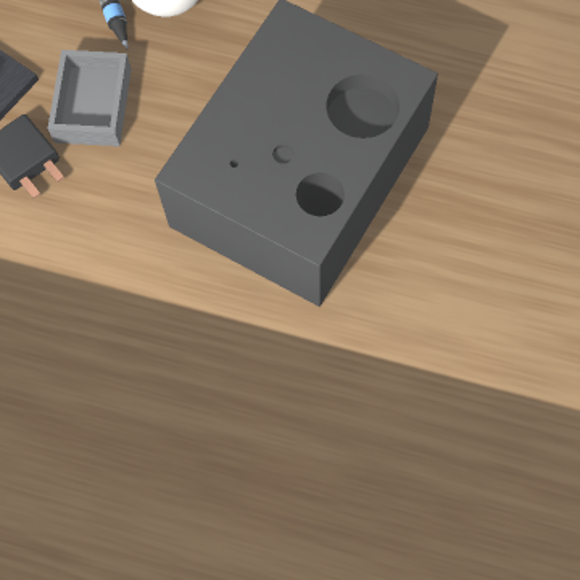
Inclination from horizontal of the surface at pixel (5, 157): 1°
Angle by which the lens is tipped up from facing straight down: 21°
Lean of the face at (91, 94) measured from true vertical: 90°
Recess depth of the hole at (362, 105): 1.8 centimetres
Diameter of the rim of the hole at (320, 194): 3.4 centimetres
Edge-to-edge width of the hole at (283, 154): 1.5 centimetres
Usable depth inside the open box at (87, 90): 1.9 centimetres
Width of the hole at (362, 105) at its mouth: 5.2 centimetres
